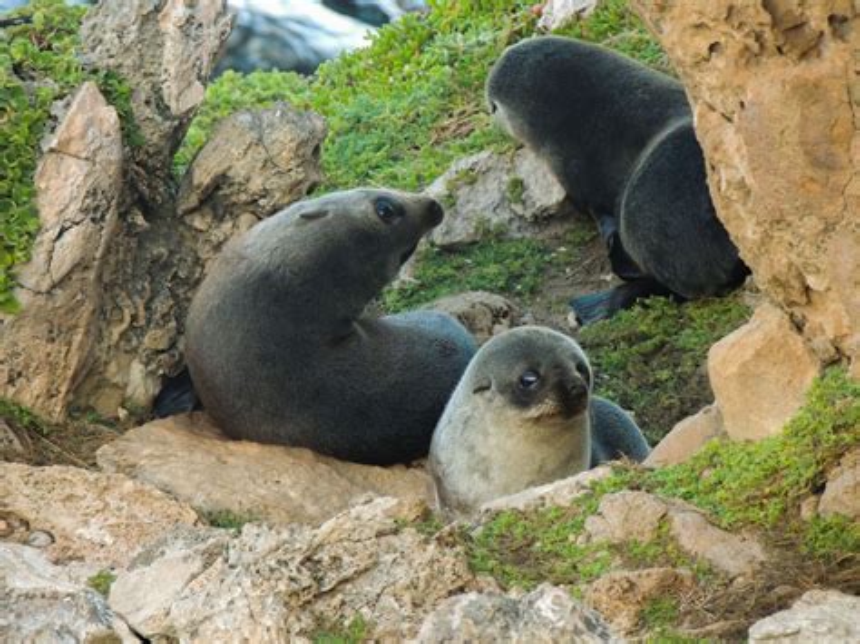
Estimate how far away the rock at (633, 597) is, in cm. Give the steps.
Endpoints: (612, 626), (685, 569)
Actual size ≈ 26.9 cm
Size in pixels = sqrt((685 - 612)^2 + (626 - 569)^2) = 93 px
Focal length ≈ 3680 px
Distance = focal length * actual size / size in pixels = 3680 * 26.9 / 93 = 1064.4 cm
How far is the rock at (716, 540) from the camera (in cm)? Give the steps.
Endpoints: (666, 515), (763, 563)
Actual size ≈ 33.8 cm
Size in pixels = sqrt((763 - 666)^2 + (563 - 515)^2) = 108 px
Distance = focal length * actual size / size in pixels = 3680 * 33.8 / 108 = 1151.7 cm
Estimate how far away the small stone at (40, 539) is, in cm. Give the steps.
Endpoints: (27, 539), (54, 539)
Actual size ≈ 11.3 cm
Size in pixels = 54 - 27 = 27 px
Distance = focal length * actual size / size in pixels = 3680 * 11.3 / 27 = 1540.1 cm
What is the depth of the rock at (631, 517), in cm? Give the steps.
Endpoints: (588, 516), (665, 515)
Actual size ≈ 24.7 cm
Size in pixels = sqrt((665 - 588)^2 + (516 - 515)^2) = 77 px
Distance = focal length * actual size / size in pixels = 3680 * 24.7 / 77 = 1180.5 cm
